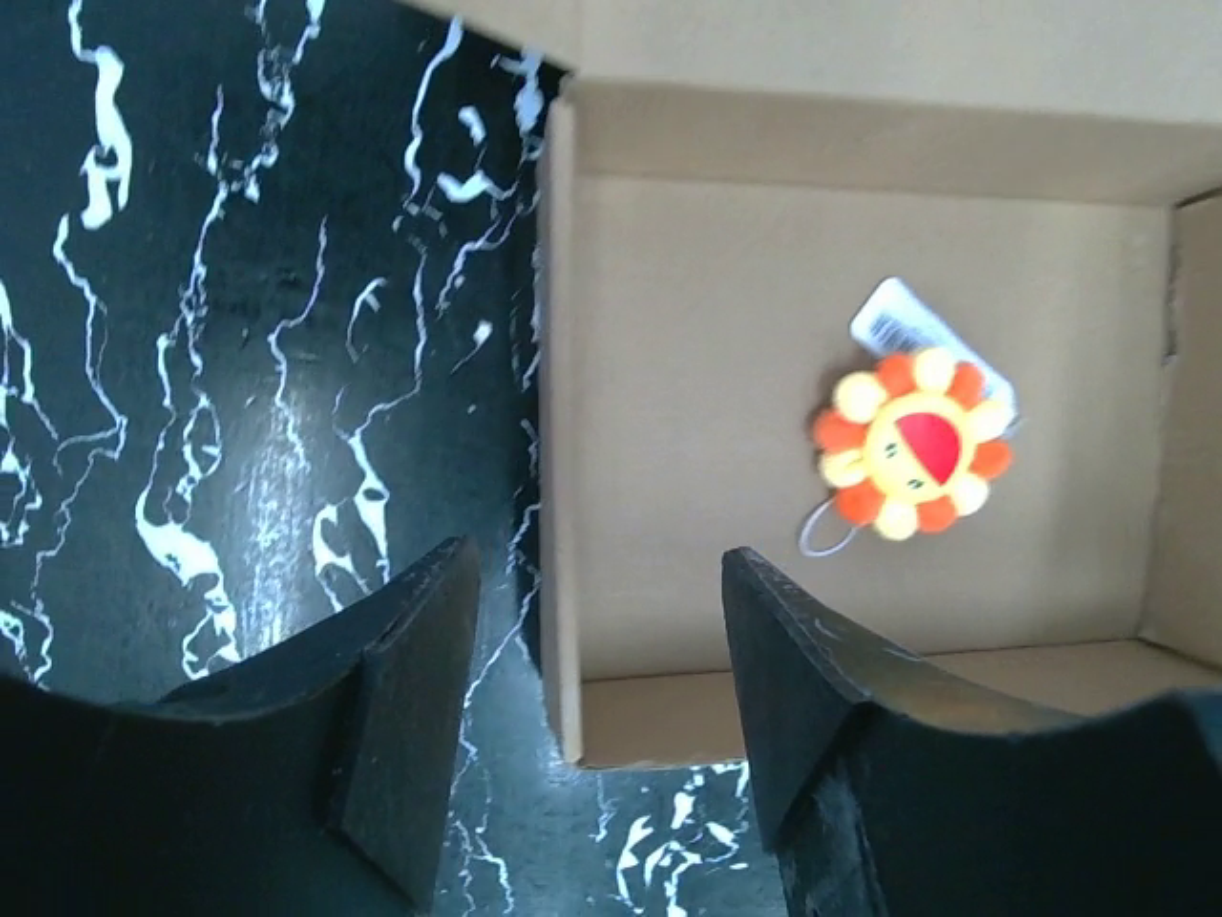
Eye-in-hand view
Moving the small sticker card at pixel 892,323 which way, left or right, would make it less off-centre in the picture?
Left.
To slide the flower toy toward the centre of the photo, which side of it should you push on, left or right?
Right.
